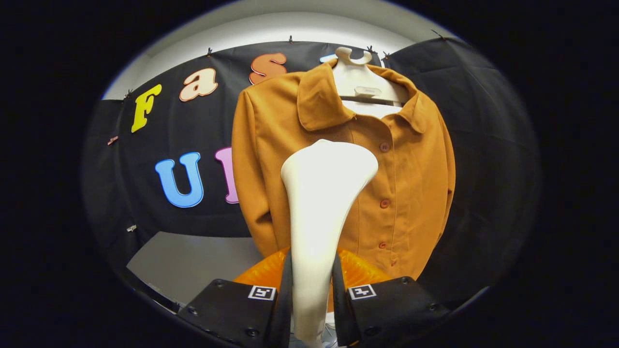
Operator: Could you figure out which of the spot at (430, 241) and the spot at (269, 205) is farther away?
Robot: The spot at (430, 241)
Operator: Range to the grey tabletop at (194, 265)?
Robot: 9.9 in
Operator: How far would I have to move to get from the mustard-orange buttoned jacket at (406, 183) to the grey tabletop at (194, 265) in a straight line?
Robot: 20.2 in
